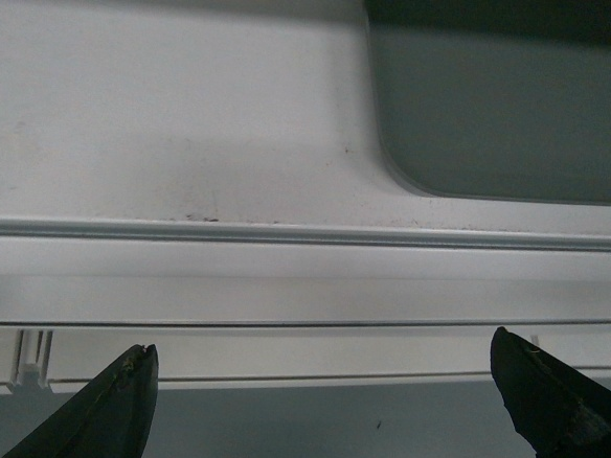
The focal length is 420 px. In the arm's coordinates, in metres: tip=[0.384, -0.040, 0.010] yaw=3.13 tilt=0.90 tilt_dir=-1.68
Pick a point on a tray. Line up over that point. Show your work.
Tray: at (496, 105)
Going straight down, the gripper lands at: (283, 383)
Error right in the picture: about 0.128 m
Error up in the picture: about 0.156 m
Picture right, in the arm's axes = (cos(yaw), sin(yaw)) = (cos(3.13), sin(3.13)) = (-1.000, 0.012)
Picture up, in the arm's axes = (-sin(yaw), cos(yaw)) = (-0.012, -1.000)
Move = error right * picture right + error up * picture up = 0.128 * (-1.000, 0.012) + 0.156 * (-0.012, -1.000) = (-0.130, -0.154) m
Target = tip + move = (0.384, -0.040) + (-0.130, -0.154) = (0.254, -0.194) m
Length of the move = sqrt((-0.130)^2 + (-0.154)^2) = 0.202 m
Already lined up (within 0.02 m)? 0.202 >= 0.02, so no
